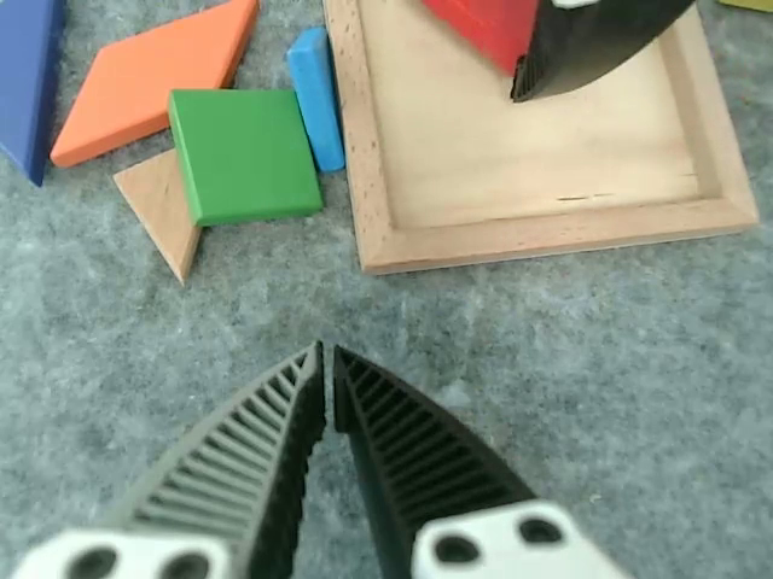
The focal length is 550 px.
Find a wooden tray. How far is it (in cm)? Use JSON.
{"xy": [373, 180], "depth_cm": 15.4}
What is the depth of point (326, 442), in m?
0.142
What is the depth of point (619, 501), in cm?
15.1
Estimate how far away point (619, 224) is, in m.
0.158
